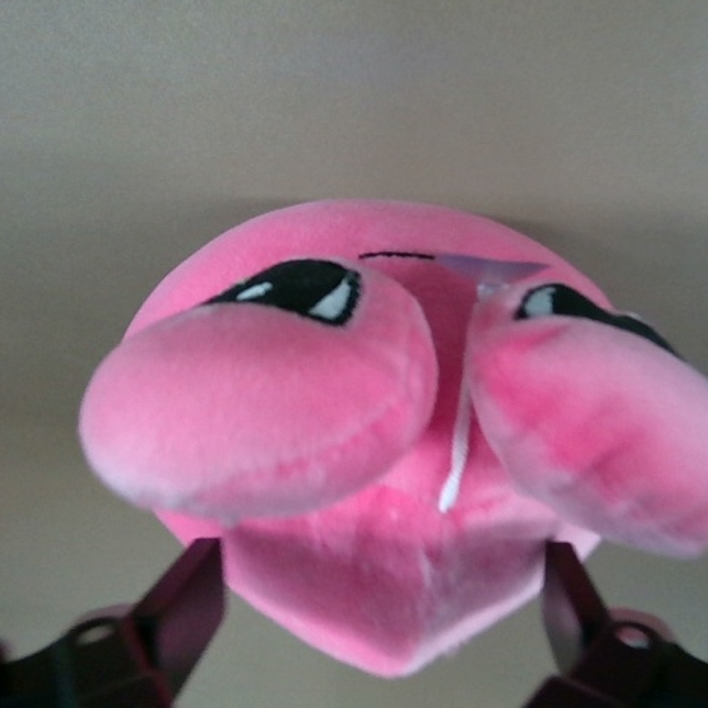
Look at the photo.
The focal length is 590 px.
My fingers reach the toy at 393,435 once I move 5 millimetres to the right, 56 millimetres up and 73 millimetres back.
